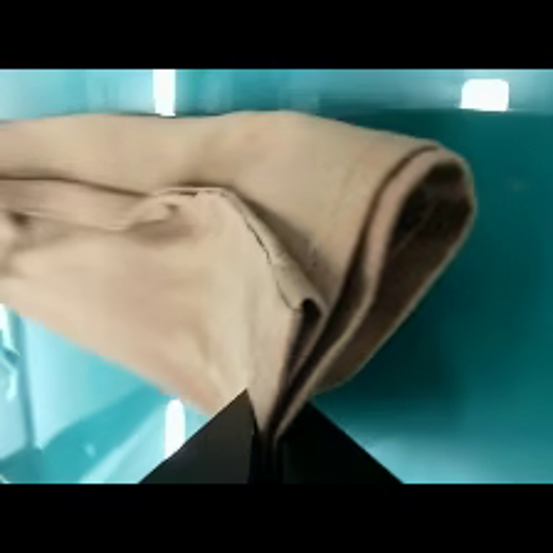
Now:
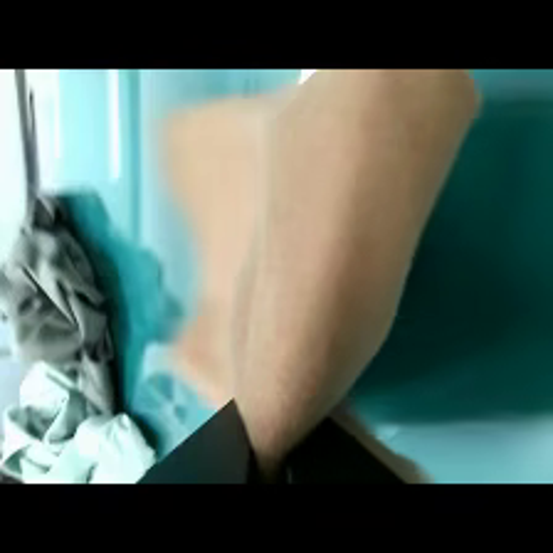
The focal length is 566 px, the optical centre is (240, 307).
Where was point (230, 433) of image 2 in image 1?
on the gripper
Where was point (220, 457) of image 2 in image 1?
on the gripper
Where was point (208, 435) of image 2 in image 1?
on the gripper
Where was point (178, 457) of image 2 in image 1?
on the gripper
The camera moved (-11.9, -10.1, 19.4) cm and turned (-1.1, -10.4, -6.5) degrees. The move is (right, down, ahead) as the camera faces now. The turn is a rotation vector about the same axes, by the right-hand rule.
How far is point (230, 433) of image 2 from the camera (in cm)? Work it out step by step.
Same point in image 1: it moves with the camera, so can't triangulate
Depth by eye ~ 13.1 cm
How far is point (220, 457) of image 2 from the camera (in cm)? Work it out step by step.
Same point in image 1: it moves with the camera, so can't triangulate
Depth by eye ~ 11.9 cm
